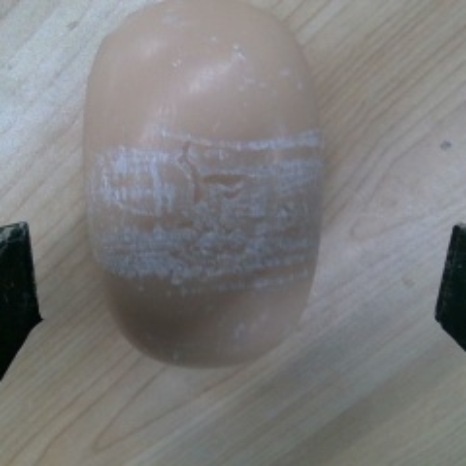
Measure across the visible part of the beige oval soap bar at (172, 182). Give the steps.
Actual size ~ 4.9 cm
Endpoints: (88, 182), (321, 182)
Size in pixels = 321 - 88 = 233 px
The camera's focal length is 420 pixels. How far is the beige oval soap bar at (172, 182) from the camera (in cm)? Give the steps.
Depth = focal length * actual size / size in pixels = 420 * 4.9 / 233 = 8.8 cm
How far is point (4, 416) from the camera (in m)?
0.138
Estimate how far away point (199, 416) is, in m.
0.140
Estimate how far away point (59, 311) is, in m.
0.129
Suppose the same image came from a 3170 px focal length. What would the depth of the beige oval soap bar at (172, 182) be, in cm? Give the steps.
Depth = focal length * actual size / size in pixels = 3170 * 4.9 / 233 = 66.7 cm
